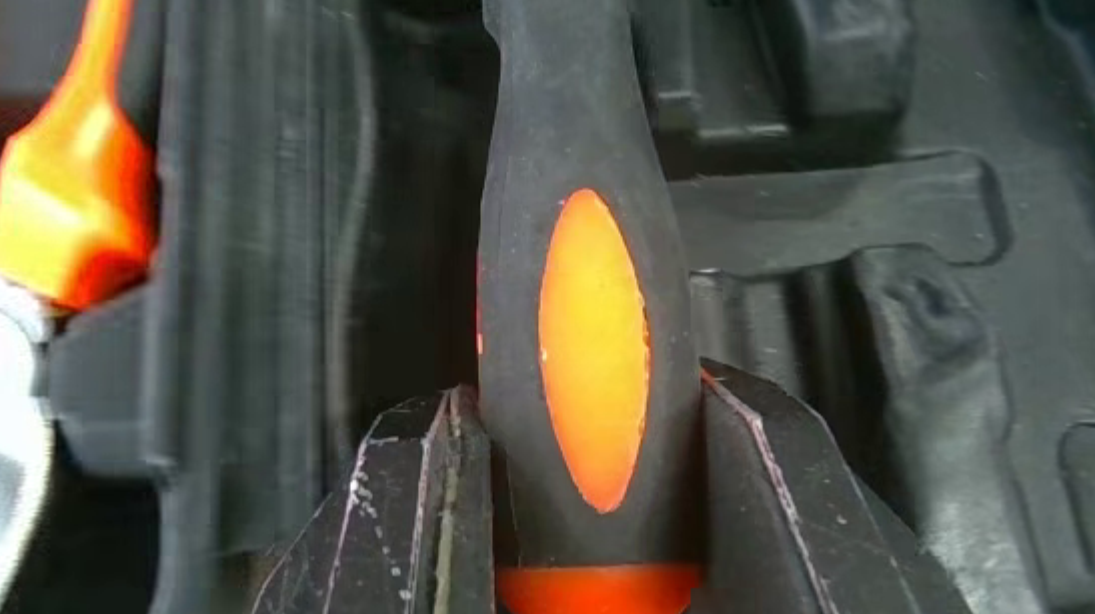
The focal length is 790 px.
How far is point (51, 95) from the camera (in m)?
0.113
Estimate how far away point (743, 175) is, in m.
0.123
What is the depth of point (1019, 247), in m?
0.117
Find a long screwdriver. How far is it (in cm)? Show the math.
Pixel: (589, 369)
Edge pixels: (478, 270), (680, 263)
Size in pixels = √((680 - 478)² + (270 - 263)²) = 202 px
Real size ≈ 2.2 cm
Depth = focal length × real size / size in pixels = 790 × 2.2 / 202 = 8.6 cm
